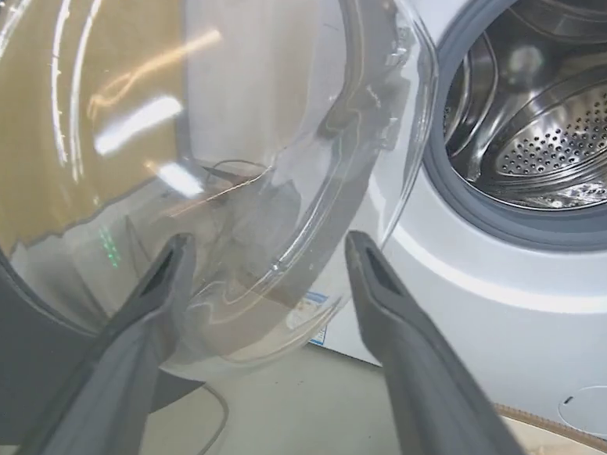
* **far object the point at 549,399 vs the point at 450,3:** point at 549,399
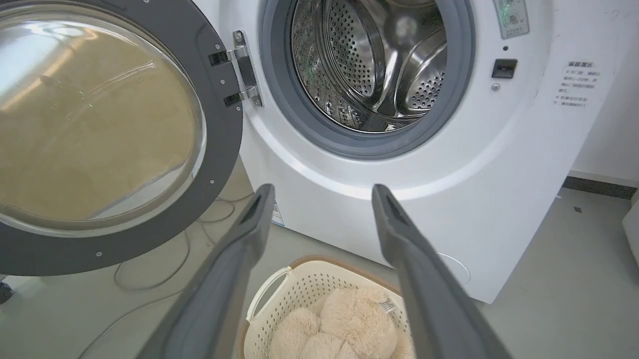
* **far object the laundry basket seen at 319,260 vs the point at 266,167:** point at 266,167
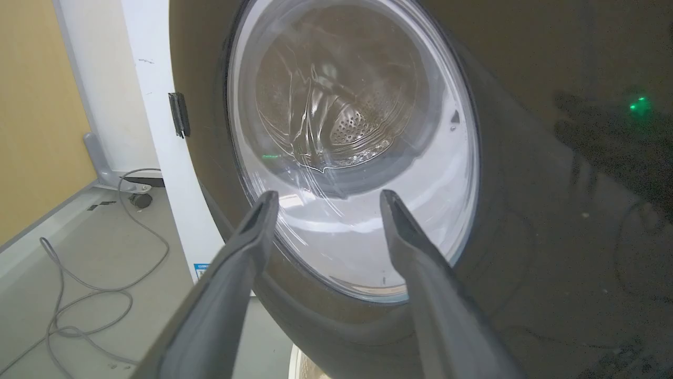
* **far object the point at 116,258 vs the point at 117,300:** point at 116,258
